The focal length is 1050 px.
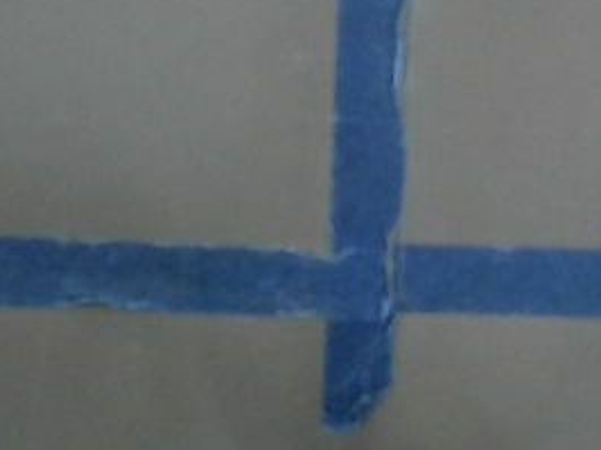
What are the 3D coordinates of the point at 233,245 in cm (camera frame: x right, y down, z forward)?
(-0.9, 0.3, 14.4)

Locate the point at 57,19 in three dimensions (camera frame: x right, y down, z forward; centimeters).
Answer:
(-3.1, -2.7, 13.8)

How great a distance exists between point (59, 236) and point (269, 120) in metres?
0.033

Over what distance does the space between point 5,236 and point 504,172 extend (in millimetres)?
68

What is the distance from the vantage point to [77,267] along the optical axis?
145 mm

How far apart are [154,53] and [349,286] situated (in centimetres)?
4.1

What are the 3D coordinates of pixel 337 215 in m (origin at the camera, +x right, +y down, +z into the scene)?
(0.005, -0.001, 0.143)

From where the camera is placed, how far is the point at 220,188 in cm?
14.2

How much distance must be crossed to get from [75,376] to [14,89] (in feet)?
0.133

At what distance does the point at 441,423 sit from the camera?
15.0 cm

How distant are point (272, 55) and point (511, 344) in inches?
2.06

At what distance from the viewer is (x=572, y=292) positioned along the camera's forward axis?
0.475 feet

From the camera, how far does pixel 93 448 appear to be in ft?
0.498

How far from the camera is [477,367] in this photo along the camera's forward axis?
0.148m

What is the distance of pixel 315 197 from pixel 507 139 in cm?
2.7

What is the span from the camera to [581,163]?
0.141 m

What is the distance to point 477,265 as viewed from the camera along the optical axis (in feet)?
0.473

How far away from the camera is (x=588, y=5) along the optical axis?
136 mm
